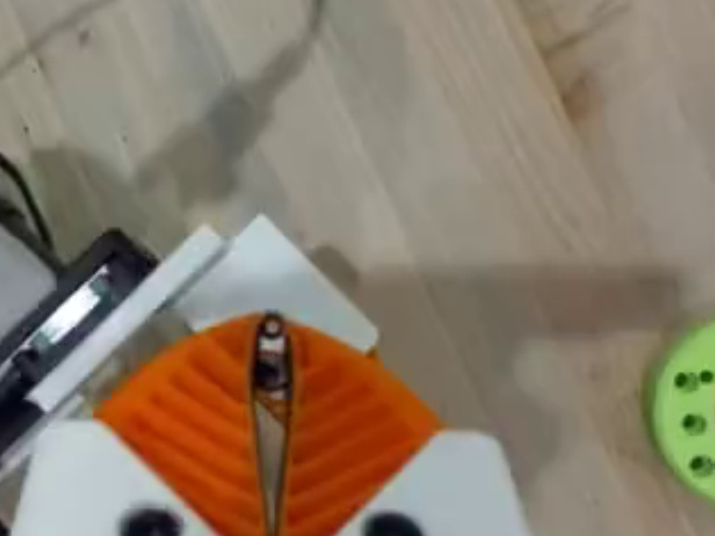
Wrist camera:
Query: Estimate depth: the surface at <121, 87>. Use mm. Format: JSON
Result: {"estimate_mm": 421}
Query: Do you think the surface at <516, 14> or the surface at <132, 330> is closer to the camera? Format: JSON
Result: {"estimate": "surface at <132, 330>"}
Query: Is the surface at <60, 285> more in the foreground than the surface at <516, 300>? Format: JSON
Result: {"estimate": true}
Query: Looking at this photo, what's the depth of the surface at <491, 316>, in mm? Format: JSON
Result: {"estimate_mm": 414}
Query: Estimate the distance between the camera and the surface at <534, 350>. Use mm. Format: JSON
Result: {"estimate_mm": 413}
